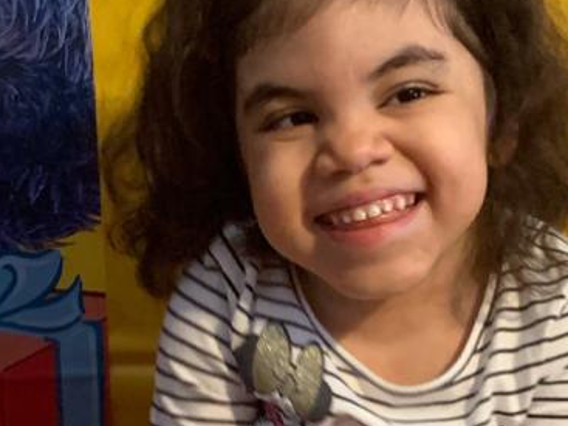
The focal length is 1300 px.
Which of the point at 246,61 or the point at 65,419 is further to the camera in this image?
the point at 65,419

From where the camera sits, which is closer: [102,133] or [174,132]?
[174,132]

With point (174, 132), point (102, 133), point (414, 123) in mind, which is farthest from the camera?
point (102, 133)

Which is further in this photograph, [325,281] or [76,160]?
[76,160]

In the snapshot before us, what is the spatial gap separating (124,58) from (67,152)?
0.09m

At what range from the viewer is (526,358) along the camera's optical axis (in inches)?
32.6

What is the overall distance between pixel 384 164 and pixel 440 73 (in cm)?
6

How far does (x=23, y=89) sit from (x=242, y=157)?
0.83 ft

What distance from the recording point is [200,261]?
2.89 feet

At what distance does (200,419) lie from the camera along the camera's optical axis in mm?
858

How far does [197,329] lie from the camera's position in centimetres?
85

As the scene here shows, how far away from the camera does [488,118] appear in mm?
813

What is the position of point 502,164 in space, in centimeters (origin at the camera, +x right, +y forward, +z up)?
(15, 86, 3)

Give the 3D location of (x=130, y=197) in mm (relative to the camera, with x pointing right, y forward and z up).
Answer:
(-123, 1058, 12)

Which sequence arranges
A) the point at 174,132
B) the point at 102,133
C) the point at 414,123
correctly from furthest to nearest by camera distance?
the point at 102,133, the point at 174,132, the point at 414,123

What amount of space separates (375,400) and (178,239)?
0.20 m

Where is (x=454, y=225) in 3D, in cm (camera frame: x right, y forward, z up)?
(10, 78, -1)

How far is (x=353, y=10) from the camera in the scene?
73 cm

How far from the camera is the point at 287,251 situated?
79 centimetres

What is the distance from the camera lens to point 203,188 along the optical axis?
3.00 feet

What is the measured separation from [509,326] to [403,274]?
99 millimetres

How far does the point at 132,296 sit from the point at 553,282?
0.40 m

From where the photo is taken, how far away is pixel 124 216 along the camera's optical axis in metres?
1.06
